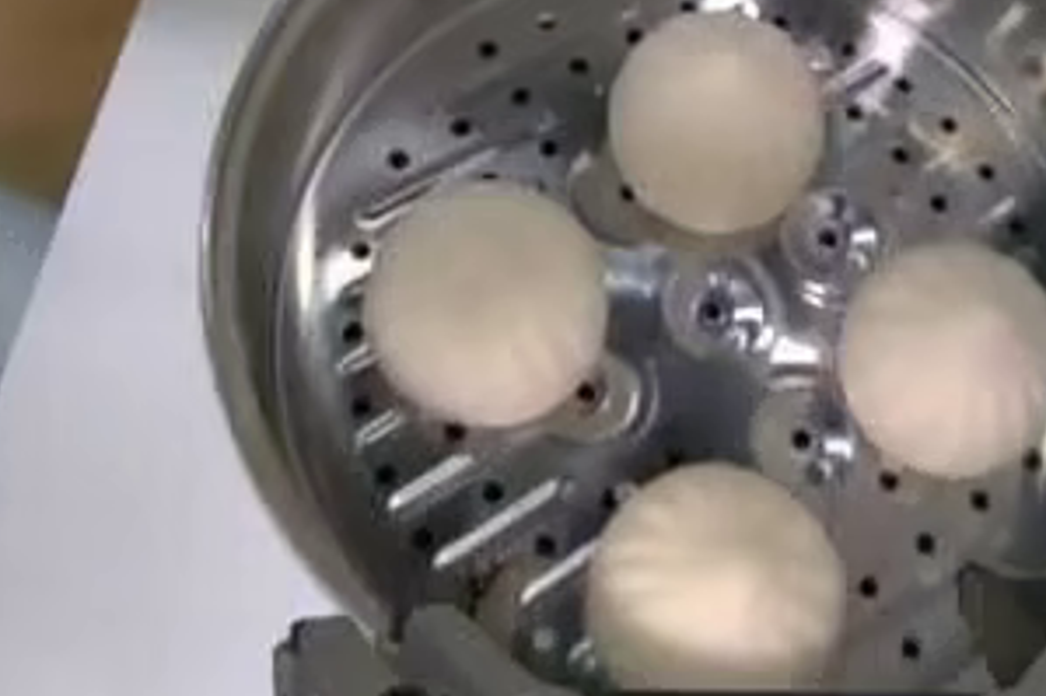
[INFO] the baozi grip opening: 7 centimetres
